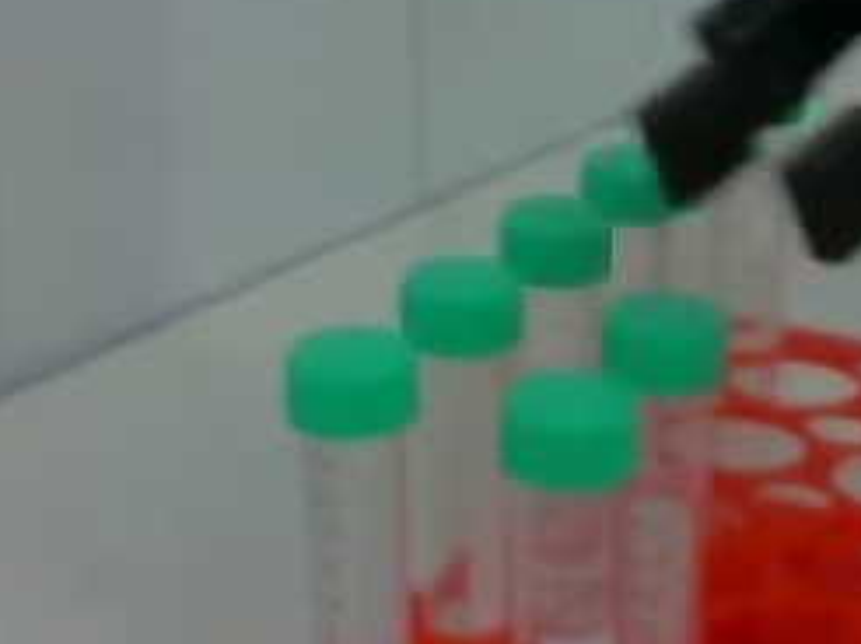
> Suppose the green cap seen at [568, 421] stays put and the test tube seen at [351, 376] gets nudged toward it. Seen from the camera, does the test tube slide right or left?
right
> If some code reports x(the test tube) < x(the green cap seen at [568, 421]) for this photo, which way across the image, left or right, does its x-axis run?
right
